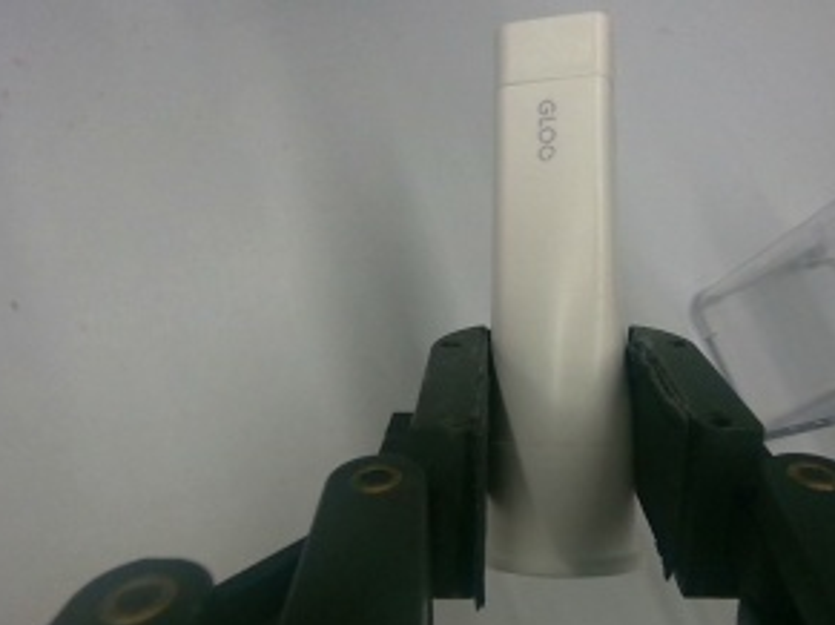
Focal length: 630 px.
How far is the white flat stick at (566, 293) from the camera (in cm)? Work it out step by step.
True size ≈ 1.8 cm
Opposite edges: (494, 293), (615, 293)
Size in the image = 615 − 494 = 121 px
Depth = focal length × true size / size in the image = 630 × 1.8 / 121 = 9.4 cm
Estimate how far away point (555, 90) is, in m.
0.09
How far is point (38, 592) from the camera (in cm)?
12.3
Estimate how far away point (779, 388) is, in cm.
15.4
